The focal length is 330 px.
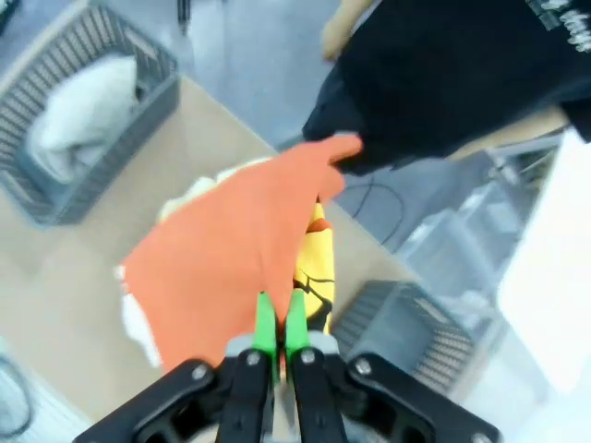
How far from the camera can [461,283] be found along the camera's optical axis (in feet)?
5.327

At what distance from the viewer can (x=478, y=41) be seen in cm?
37.9

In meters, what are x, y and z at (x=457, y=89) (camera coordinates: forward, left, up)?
(0.477, -0.268, 0.231)

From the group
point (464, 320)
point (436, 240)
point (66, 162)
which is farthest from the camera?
point (464, 320)

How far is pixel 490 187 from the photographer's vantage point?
164.5cm

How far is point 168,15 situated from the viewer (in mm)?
1337

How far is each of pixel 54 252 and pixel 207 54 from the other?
125.6cm

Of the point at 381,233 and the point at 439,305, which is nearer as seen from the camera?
the point at 439,305

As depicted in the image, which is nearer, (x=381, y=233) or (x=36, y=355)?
(x=36, y=355)

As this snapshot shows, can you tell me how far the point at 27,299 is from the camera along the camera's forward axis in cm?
44.5

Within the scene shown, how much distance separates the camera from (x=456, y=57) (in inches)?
16.86

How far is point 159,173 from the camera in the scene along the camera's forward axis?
512mm

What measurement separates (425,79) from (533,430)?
5.449ft

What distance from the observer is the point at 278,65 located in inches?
57.71

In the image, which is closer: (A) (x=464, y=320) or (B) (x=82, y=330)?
(B) (x=82, y=330)

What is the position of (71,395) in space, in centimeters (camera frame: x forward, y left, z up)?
(45.5, 40.3, -29.8)

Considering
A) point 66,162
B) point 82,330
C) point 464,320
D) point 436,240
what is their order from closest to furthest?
1. point 66,162
2. point 82,330
3. point 436,240
4. point 464,320

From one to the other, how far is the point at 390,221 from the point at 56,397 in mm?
1486

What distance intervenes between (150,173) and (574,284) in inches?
46.24

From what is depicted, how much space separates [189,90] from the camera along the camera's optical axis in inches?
20.66

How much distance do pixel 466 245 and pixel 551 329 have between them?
0.859 meters

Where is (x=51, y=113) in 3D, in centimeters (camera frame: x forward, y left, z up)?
(37.7, 35.7, 16.9)

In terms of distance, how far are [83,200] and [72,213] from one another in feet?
0.085
